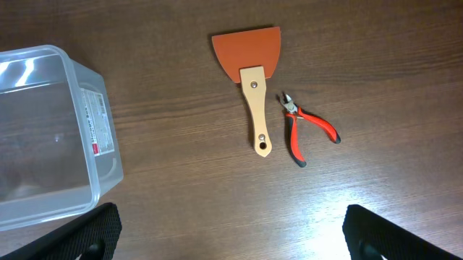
Input: I need to line up with the wooden handle at (253, 76). How far sideways?
Output: right by 3.3 cm
Input: Horizontal alignment with the container at (61, 165) requires moving which way, left or right?
Output: left
Input: Estimate how much forward motion is left before the fingertips draw even with the red-handled pliers at (296, 112).
Output: about 25.4 cm
Input: sideways offset the red-handled pliers at (296, 112) vs gripper
Output: right by 9.8 cm
